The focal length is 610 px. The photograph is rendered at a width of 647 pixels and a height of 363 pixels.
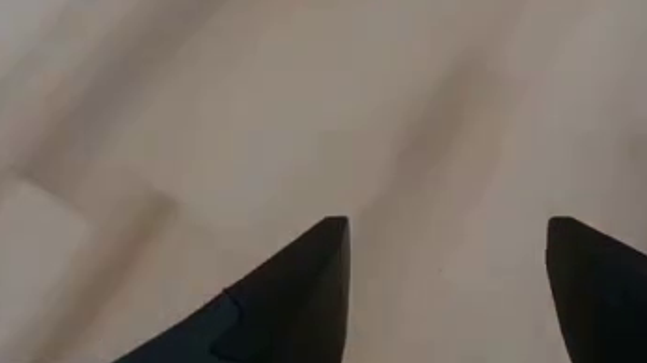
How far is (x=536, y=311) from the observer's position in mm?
273

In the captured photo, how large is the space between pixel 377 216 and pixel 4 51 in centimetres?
18.3

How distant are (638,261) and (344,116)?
213 mm

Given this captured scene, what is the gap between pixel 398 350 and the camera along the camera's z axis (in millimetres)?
266

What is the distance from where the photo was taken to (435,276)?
0.898 feet

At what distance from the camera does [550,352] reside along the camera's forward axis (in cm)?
26.9

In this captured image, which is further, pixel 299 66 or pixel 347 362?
pixel 299 66

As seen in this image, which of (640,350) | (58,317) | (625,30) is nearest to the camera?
(640,350)

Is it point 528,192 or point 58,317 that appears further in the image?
point 528,192

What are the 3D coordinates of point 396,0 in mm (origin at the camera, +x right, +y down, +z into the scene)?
(37, -93, 303)

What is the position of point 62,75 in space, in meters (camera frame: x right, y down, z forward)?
(-0.116, -0.048, 0.284)

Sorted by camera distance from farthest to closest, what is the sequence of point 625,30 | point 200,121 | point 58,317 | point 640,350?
point 625,30
point 200,121
point 58,317
point 640,350

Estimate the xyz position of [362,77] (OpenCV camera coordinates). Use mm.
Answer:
(20, -51, 293)

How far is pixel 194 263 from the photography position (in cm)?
27.0

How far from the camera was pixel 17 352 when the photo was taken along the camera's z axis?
258 mm

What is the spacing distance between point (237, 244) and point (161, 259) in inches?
1.26

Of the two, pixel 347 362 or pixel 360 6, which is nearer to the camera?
pixel 347 362

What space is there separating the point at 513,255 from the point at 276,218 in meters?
0.11

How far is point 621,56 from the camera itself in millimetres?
304

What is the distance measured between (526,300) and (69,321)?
0.20m

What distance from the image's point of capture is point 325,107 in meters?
0.29

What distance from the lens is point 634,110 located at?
298 millimetres
